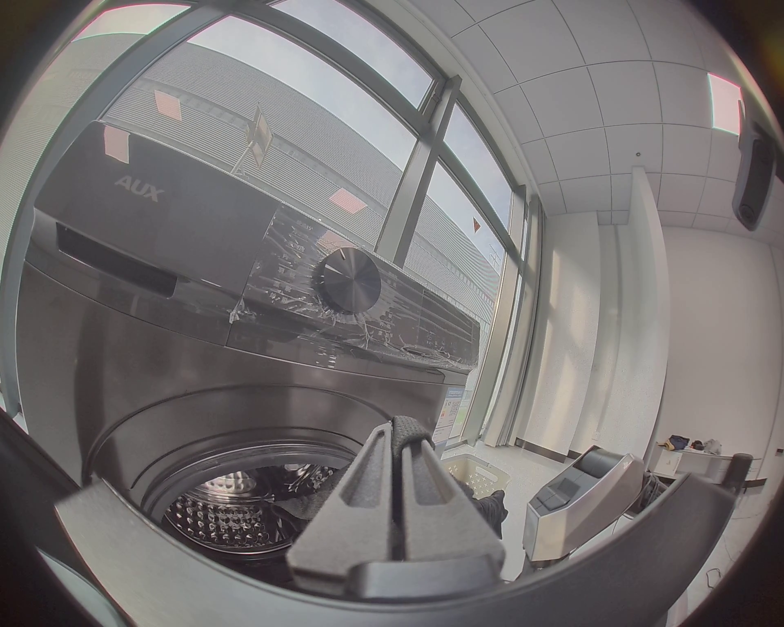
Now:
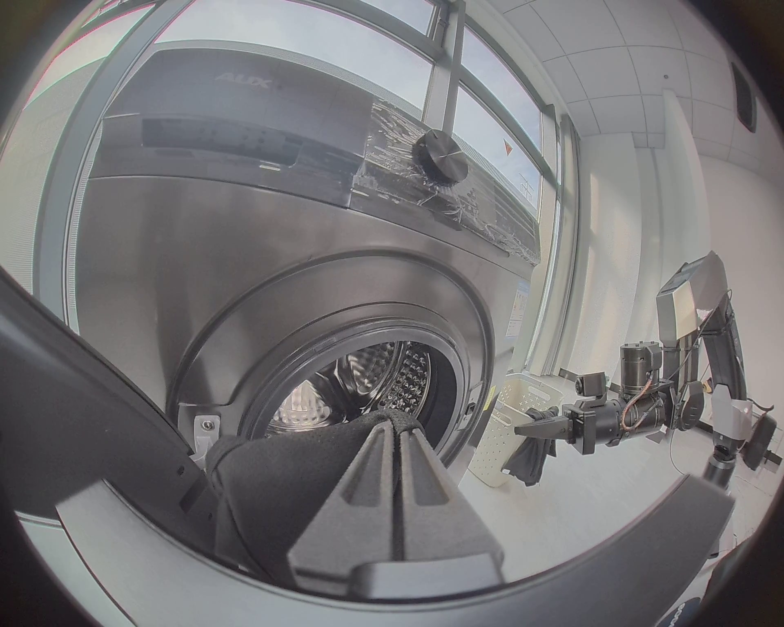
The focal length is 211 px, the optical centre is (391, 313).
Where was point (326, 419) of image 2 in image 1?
[249, 490]
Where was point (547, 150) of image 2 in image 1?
[514, 228]
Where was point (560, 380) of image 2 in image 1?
[516, 451]
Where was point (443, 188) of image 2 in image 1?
[344, 318]
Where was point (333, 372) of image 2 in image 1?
hidden
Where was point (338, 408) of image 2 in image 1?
[263, 483]
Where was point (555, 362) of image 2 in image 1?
[510, 433]
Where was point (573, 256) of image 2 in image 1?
[531, 329]
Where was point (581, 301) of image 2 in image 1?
[538, 372]
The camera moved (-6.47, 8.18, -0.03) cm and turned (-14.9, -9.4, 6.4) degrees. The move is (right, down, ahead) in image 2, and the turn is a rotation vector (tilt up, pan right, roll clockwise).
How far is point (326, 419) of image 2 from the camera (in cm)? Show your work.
In image 1: (249, 490)
Lens distortion: too large to triangulate
Depth ≈ 54.7 cm
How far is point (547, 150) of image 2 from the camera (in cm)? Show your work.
In image 1: (514, 228)
Lens distortion: too large to triangulate
Depth ≈ 148.9 cm
